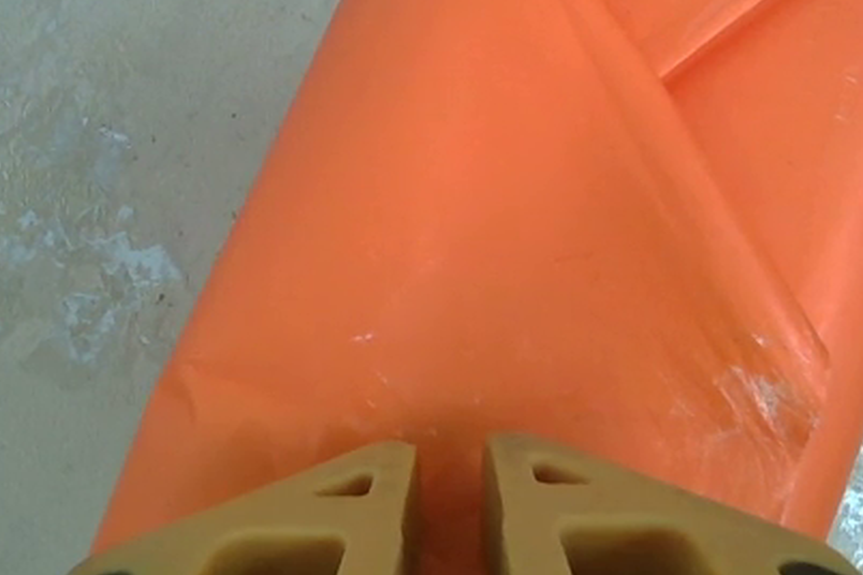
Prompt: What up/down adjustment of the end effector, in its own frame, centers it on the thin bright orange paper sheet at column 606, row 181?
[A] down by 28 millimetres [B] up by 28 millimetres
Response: B

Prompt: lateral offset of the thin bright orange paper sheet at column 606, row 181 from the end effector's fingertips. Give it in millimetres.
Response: right by 18 millimetres

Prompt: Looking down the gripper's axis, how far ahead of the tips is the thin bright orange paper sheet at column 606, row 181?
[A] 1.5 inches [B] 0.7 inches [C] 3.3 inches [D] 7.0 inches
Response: B

